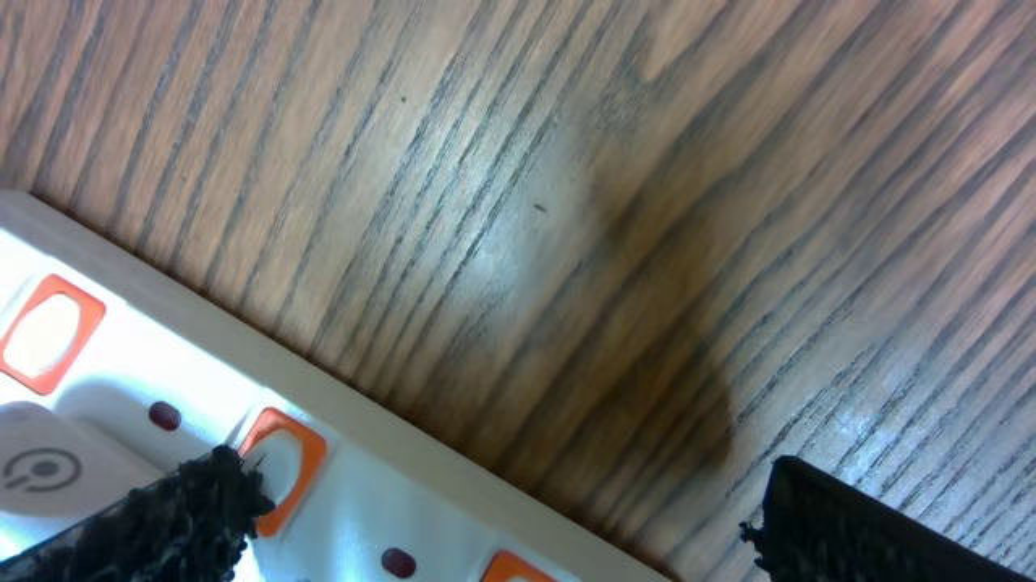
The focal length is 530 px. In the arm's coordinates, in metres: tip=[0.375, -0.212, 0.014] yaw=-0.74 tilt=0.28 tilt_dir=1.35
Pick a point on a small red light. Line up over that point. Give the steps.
Small red light: pixel (164, 413)
Where the gripper would land: (526, 428)
Offset right in the image: about -0.069 m
Offset up in the image: about 0.009 m
Image right, in the arm's axes = (cos(yaw), sin(yaw)) = (cos(-0.74), sin(-0.74)) = (0.738, -0.674)
Image up, in the arm's axes = (-sin(yaw), cos(yaw)) = (0.674, 0.738)
Move = offset right * image right + offset up * image up = -0.069 * (0.738, -0.674) + 0.009 * (0.674, 0.738) = (-0.045, 0.053) m
Target = tip + move = (0.375, -0.212) + (-0.045, 0.053) = (0.330, -0.159) m
Distance to move = sqrt((-0.045)^2 + 0.053^2) = 0.070 m
Lined up before the move (within 0.02 m)? 0.070 >= 0.02, so no
